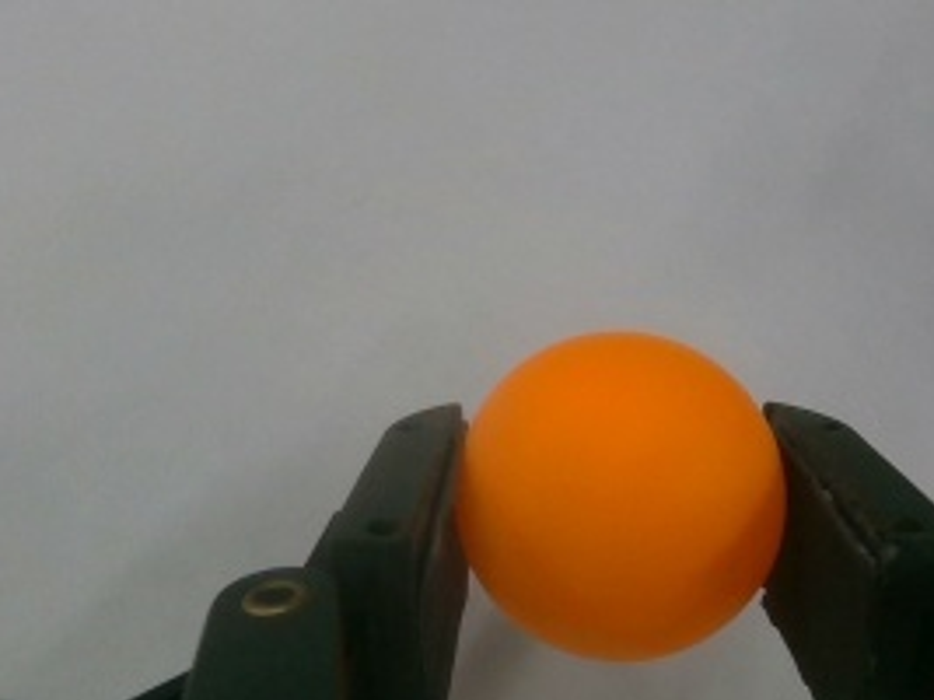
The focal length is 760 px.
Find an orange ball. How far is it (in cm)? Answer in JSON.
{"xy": [624, 477], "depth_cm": 6.9}
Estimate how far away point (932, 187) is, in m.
0.22
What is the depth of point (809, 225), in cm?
20.2
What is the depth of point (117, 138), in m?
0.17
